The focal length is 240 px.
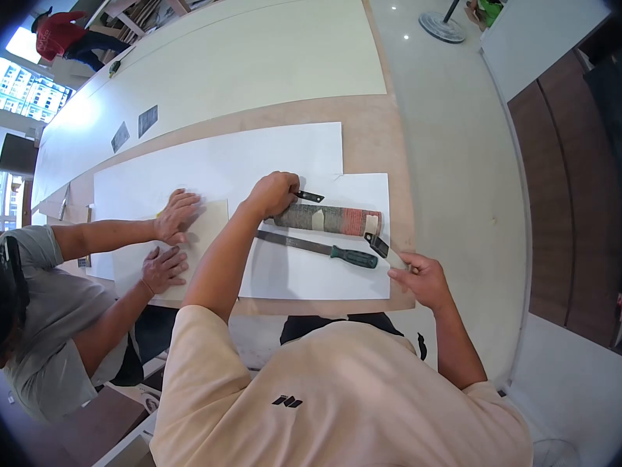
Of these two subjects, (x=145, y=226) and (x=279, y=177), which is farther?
(x=145, y=226)

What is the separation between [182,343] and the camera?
0.810 ft

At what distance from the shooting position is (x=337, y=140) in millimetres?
524

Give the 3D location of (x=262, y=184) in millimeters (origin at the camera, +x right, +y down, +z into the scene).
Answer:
(-97, -97, 462)

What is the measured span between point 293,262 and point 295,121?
343mm

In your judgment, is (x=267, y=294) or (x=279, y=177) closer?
(x=279, y=177)

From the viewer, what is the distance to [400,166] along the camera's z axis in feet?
1.667

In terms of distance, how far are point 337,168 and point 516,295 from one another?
1.612 meters

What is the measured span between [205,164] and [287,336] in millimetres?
588

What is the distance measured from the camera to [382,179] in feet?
1.689

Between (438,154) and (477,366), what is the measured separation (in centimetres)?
120.5

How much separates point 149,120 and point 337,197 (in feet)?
2.259

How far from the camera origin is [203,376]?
8.38 inches

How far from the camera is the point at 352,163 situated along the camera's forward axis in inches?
20.78

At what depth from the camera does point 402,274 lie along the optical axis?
404 mm

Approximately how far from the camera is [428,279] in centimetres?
37.6

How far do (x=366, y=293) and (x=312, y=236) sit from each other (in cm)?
17.7

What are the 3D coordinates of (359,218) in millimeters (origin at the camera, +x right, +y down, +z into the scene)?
(100, -31, 484)

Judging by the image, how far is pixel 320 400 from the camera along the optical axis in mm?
231

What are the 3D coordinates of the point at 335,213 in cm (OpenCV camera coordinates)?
(5.0, -4.0, 49.0)
